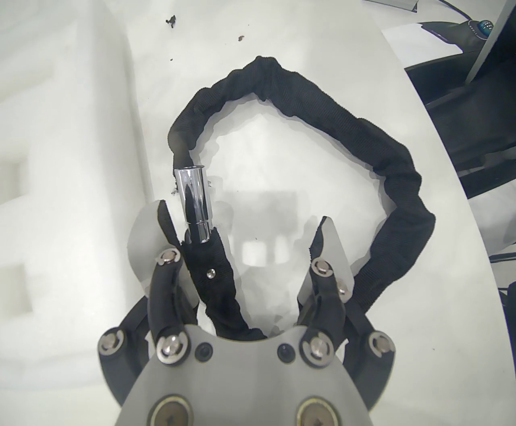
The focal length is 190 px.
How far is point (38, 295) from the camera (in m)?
0.126
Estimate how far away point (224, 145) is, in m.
0.162
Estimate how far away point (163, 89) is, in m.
0.174
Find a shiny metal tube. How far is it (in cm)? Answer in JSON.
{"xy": [192, 182], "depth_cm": 11.6}
